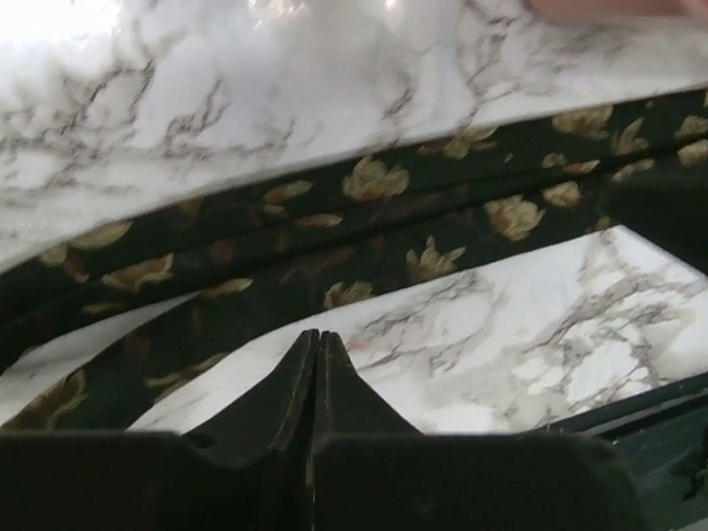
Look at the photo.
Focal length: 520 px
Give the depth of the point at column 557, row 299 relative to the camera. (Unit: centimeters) In this image, the depth of the point at column 557, row 299 is roughly 29.6 centimeters.
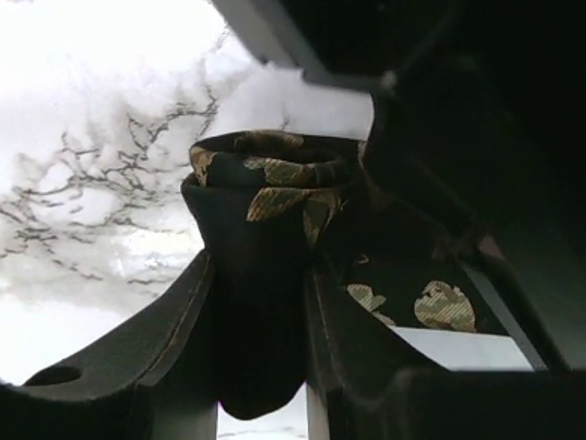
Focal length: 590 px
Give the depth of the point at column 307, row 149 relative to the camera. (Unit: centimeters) In this image, the depth of the point at column 307, row 149 is roughly 15.6 centimeters.
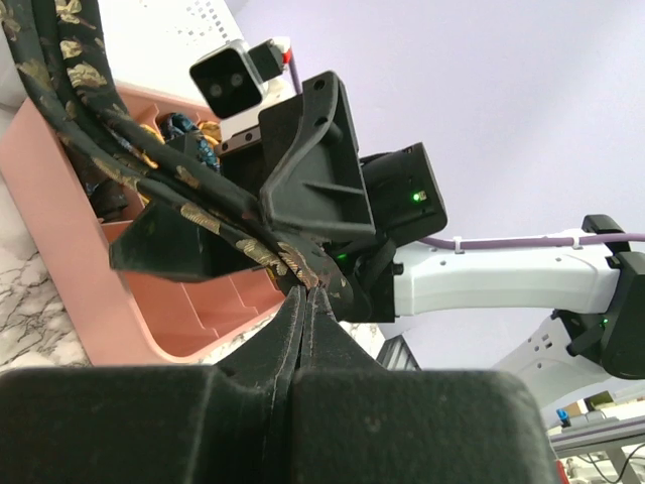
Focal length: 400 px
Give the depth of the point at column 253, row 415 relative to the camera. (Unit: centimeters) In this image, the depth of the point at column 253, row 415 is roughly 4.7 centimeters.
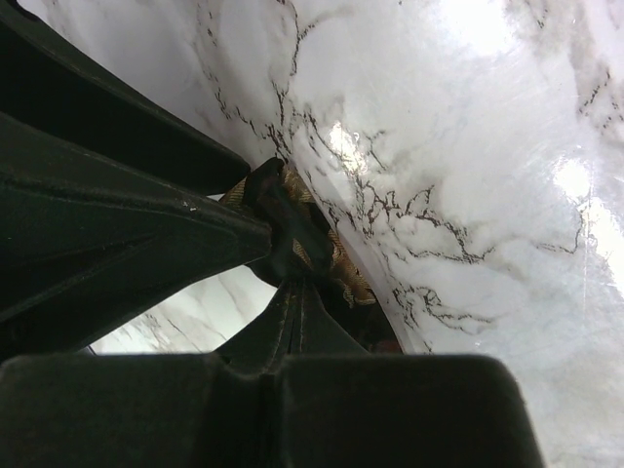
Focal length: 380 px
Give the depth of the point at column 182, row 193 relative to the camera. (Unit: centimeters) In this image, the depth of the point at column 182, row 193 is roughly 10.1 centimeters.
